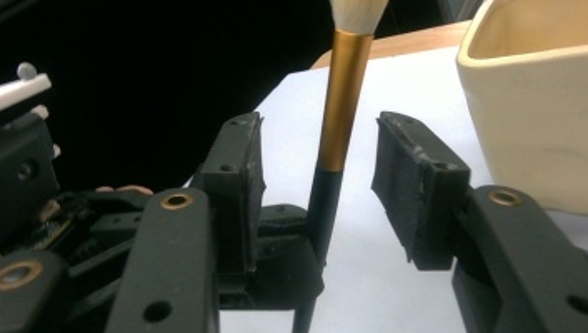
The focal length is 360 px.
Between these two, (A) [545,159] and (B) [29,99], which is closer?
(B) [29,99]

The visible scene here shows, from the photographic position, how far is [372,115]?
0.39 m

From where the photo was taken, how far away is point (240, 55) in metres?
1.33

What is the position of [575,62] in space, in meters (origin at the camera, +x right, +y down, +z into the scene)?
(0.114, -0.042, 0.144)

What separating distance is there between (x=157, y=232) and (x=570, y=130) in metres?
0.18

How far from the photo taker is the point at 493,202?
0.236 ft

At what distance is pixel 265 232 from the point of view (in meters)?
0.11

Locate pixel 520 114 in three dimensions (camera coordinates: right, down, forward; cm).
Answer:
(11.0, -2.5, 17.4)

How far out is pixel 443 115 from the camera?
0.33 m

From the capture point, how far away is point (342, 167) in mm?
94

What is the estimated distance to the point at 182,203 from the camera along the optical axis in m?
0.08

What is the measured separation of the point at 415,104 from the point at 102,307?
35.3 cm

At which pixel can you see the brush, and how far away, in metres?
[342, 95], 0.083 metres

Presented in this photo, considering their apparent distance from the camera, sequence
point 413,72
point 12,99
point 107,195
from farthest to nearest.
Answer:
point 413,72, point 107,195, point 12,99

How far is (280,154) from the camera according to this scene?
16.93 inches

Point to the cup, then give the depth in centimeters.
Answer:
(557, 104), 16.0 centimeters

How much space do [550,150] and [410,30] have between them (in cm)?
139.5

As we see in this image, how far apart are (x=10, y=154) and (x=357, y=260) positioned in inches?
8.42

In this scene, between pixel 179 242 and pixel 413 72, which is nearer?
pixel 179 242
